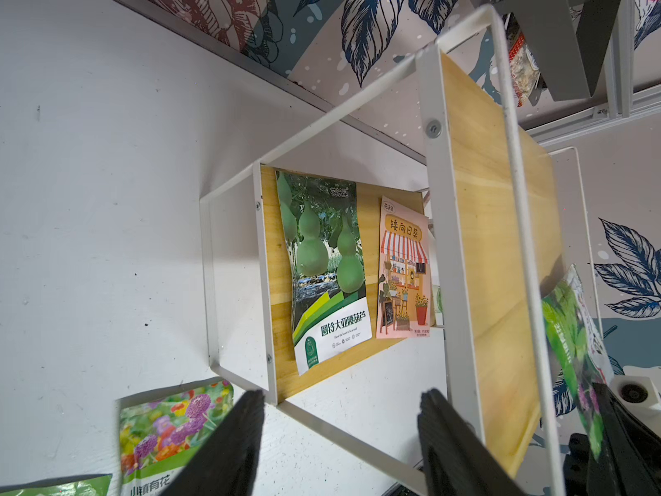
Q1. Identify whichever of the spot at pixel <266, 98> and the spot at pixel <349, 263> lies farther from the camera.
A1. the spot at pixel <266, 98>

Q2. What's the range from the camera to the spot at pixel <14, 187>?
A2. 0.269 m

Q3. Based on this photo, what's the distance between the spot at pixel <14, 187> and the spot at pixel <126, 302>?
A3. 0.137 m

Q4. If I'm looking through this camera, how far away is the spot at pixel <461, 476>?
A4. 0.066 m

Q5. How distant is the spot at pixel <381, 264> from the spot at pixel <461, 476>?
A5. 0.294 m

